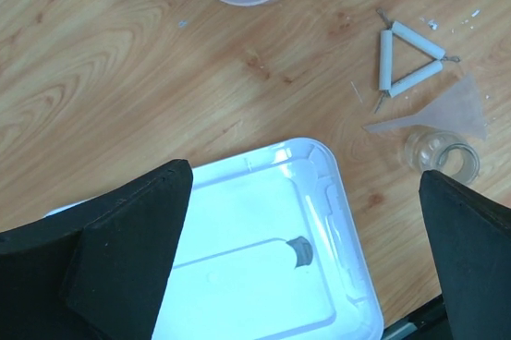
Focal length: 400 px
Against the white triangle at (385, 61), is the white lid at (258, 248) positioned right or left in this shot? left
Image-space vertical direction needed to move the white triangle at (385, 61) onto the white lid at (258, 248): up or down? down
